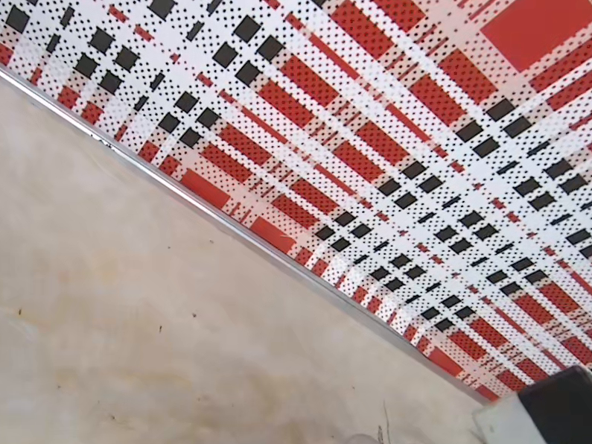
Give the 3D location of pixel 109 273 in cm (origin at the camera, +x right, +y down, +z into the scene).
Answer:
(-16.5, 4.3, 42.1)

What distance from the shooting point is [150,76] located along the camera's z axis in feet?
1.722

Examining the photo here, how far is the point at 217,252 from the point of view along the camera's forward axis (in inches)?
21.88

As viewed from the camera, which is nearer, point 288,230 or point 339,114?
point 339,114

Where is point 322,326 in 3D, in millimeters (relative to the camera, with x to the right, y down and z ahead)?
(25, 119, 632)

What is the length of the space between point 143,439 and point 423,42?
427mm

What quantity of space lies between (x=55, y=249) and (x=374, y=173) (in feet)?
1.278

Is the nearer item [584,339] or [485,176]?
[485,176]

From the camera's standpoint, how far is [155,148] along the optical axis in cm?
58.6

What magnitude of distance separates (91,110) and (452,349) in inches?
25.23

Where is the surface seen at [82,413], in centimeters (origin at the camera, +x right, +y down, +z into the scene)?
(-15.2, 12.9, 33.2)

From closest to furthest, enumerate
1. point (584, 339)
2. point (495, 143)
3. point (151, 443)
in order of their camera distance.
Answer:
point (151, 443)
point (495, 143)
point (584, 339)

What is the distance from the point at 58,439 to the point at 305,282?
1.405 feet

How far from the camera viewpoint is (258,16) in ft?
1.633

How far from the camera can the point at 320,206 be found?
670 mm

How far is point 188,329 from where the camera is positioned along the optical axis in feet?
1.507

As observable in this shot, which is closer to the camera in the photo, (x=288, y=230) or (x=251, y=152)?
(x=251, y=152)

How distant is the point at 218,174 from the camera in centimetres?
62.2

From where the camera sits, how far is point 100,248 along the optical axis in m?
0.427

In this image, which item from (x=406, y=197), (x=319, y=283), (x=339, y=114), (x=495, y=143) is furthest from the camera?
(x=319, y=283)

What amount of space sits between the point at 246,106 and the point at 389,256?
29.6cm

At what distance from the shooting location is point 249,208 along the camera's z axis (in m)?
0.662

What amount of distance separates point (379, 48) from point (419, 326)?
44.1cm
